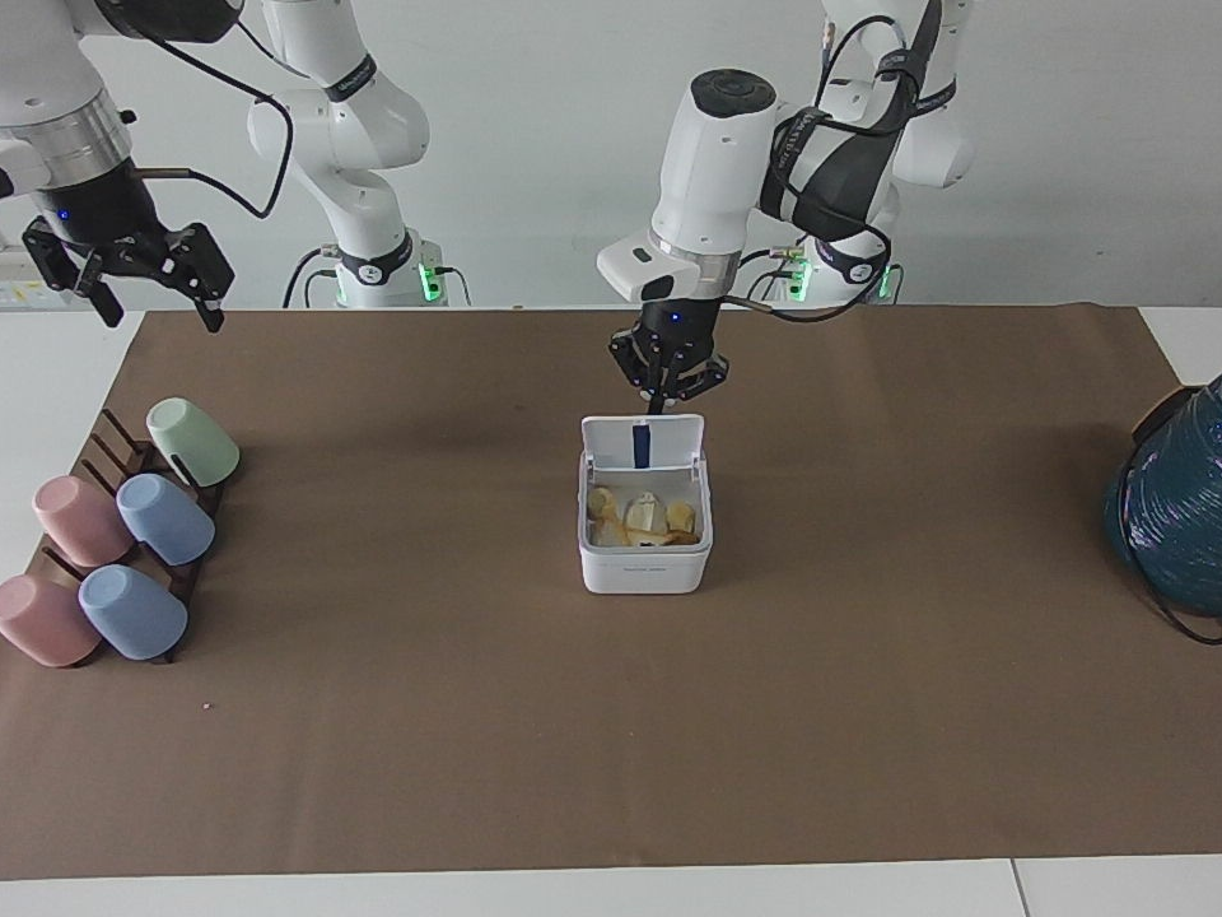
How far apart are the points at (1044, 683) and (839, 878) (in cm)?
33.6
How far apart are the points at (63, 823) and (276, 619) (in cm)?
27.4
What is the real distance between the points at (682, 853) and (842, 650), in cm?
29.3
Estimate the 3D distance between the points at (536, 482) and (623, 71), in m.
0.981
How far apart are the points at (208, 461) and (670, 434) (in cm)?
58.8
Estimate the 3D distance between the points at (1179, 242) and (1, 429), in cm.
252.6
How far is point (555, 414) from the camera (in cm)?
111.6
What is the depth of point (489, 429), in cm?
110.3
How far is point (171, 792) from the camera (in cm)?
81.3
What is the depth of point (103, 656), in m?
0.892
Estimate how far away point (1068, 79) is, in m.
1.632
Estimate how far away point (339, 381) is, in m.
1.146
